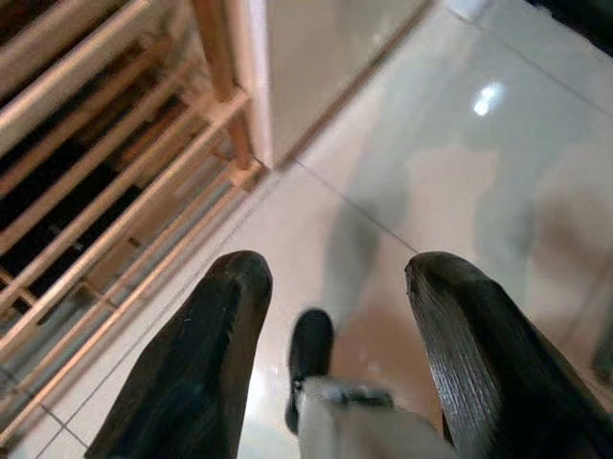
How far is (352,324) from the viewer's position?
26.32 inches

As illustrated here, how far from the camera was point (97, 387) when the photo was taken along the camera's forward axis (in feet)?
1.940

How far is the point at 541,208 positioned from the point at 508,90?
0.264 metres

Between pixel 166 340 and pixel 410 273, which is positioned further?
pixel 410 273

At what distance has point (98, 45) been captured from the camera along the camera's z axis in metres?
0.226

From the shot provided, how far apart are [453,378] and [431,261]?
0.090 ft

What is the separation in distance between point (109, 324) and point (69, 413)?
0.456 feet

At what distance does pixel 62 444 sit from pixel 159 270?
0.943 feet

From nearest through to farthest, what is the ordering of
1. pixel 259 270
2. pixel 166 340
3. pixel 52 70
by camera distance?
1. pixel 166 340
2. pixel 259 270
3. pixel 52 70

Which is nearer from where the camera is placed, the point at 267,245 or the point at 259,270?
the point at 259,270

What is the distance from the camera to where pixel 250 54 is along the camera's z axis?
0.370 meters

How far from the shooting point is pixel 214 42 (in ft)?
1.153

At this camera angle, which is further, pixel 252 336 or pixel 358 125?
pixel 358 125

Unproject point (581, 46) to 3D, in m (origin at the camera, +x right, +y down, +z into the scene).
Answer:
(0.605, -0.406, 0.866)

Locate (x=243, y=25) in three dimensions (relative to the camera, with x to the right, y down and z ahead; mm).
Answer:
(-57, -175, 334)

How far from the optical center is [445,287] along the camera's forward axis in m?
0.080

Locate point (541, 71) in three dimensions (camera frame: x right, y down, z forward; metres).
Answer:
(0.505, -0.344, 0.847)

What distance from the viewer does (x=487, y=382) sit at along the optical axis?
0.063 m

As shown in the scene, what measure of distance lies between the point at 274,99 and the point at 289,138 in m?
0.130

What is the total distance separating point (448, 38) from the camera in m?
0.831

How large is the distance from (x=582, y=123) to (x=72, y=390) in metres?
1.095

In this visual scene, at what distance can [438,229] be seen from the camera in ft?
2.331

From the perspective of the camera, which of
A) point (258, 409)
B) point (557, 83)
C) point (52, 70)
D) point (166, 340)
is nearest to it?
point (166, 340)
